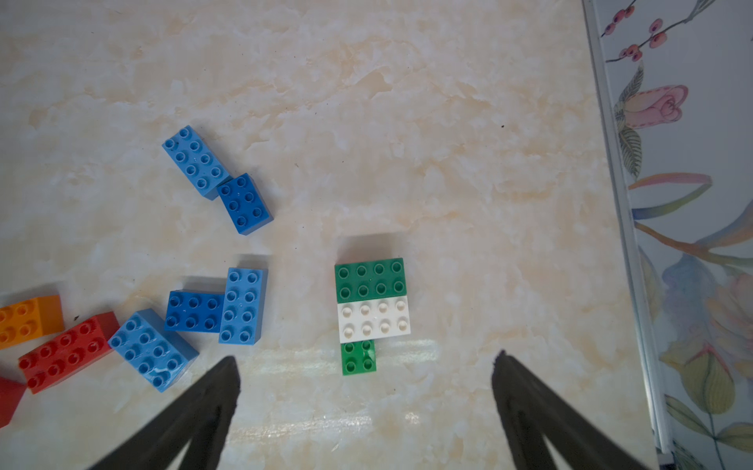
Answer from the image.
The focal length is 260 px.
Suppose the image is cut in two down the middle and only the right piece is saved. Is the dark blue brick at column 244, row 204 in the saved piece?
no

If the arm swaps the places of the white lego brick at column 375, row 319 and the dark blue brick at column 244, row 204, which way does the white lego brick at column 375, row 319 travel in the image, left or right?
left

